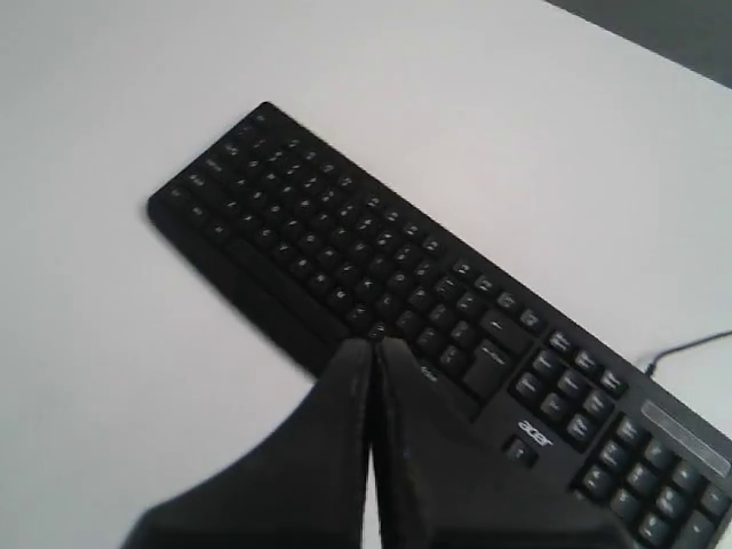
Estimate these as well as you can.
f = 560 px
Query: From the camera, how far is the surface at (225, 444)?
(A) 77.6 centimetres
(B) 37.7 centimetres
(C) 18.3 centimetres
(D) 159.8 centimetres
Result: (B) 37.7 centimetres
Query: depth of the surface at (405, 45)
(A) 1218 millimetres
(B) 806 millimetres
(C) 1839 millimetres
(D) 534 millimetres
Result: (D) 534 millimetres
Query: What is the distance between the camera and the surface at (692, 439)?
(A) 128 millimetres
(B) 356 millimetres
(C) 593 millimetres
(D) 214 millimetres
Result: (B) 356 millimetres
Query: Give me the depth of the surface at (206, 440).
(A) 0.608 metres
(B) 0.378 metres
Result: (B) 0.378 metres
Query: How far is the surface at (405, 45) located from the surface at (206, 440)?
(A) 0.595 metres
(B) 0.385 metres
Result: (B) 0.385 metres
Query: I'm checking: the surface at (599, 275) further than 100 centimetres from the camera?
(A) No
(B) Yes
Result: (A) No
